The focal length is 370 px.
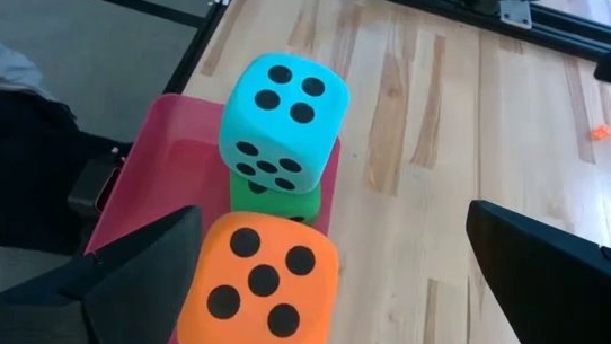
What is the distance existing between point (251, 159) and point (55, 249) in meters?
0.449

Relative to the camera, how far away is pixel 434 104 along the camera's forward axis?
48.3 cm

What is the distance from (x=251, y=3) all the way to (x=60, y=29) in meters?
1.354

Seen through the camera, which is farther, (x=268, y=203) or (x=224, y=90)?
(x=224, y=90)

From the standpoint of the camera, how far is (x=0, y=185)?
487mm

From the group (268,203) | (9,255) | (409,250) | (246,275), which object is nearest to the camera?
(246,275)

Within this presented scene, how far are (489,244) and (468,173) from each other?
1.238 feet

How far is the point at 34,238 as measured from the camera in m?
0.528

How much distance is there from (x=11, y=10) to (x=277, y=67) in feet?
5.838

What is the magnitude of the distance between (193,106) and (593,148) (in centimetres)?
52.0

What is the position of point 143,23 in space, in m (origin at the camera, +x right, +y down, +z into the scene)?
(-0.685, -0.631, 1.537)

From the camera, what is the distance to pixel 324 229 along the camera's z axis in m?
0.346

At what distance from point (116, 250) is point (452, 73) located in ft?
1.723

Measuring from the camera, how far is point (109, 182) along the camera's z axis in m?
0.319

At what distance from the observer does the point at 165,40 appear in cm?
150.9

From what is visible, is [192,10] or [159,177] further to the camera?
[192,10]

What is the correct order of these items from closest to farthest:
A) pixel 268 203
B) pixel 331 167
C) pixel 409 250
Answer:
pixel 268 203 < pixel 331 167 < pixel 409 250

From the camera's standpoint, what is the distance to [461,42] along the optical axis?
0.545 metres

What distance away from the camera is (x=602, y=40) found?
0.579m

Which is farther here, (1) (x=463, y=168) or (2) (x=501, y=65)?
(2) (x=501, y=65)

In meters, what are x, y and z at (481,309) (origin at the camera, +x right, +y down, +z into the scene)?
(0.180, 0.140, 0.373)

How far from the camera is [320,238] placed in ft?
0.709

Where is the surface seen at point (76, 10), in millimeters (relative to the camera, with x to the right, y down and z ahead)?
(-963, -677, 1518)
